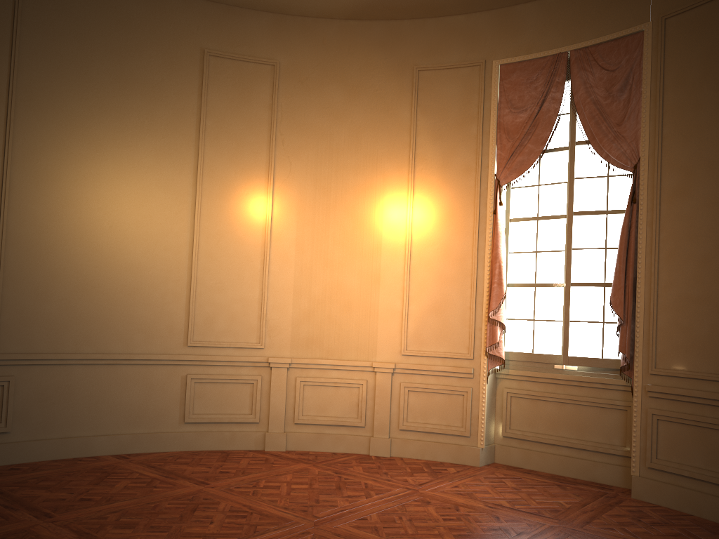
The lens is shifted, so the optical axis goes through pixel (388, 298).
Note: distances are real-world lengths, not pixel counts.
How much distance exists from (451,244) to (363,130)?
144 centimetres

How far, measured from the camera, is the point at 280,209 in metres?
6.08

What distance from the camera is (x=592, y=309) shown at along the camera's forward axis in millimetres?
5329

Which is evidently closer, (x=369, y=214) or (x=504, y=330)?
(x=504, y=330)

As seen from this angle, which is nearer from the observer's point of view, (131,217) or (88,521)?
(88,521)

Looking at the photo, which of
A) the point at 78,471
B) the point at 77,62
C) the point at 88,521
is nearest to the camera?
the point at 88,521

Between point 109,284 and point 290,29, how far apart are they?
3010 mm

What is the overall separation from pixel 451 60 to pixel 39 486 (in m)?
5.01

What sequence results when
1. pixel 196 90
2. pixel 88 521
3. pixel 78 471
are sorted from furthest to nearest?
pixel 196 90, pixel 78 471, pixel 88 521

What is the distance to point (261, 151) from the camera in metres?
6.06

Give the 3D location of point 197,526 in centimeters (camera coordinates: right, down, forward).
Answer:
(-115, 137, 374)

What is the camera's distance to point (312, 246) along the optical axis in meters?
6.09

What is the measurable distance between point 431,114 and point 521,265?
171 cm

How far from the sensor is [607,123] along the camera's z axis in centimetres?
520

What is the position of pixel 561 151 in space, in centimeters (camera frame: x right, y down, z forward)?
(157, -134, 566)

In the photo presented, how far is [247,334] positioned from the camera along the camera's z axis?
598 centimetres

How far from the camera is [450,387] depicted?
19.0 feet

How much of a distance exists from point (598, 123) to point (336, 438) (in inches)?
146

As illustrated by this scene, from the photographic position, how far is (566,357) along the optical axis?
5390 millimetres

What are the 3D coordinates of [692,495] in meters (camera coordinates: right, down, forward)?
(2.17, 1.41, 4.44)

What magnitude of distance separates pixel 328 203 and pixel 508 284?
1918mm

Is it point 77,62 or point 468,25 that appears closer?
point 77,62

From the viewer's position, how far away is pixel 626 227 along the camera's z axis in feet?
16.2
